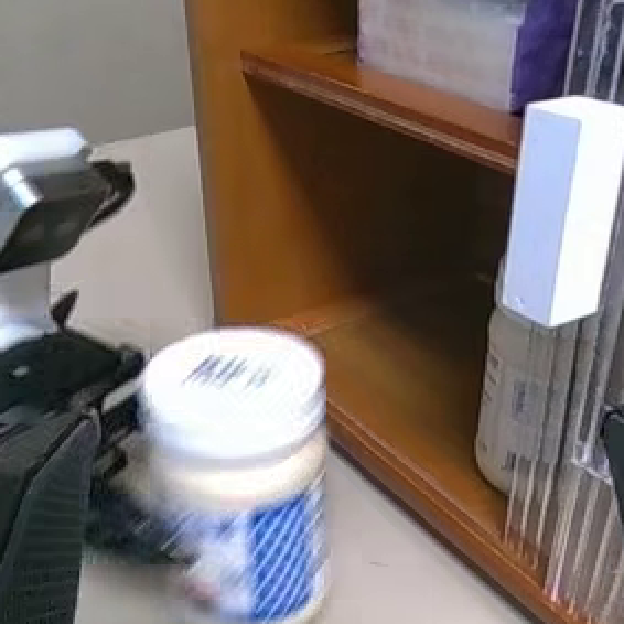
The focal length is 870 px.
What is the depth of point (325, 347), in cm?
39.8
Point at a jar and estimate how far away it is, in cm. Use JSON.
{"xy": [230, 397], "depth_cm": 24.3}
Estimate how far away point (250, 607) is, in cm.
26.1
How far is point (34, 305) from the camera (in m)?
0.326
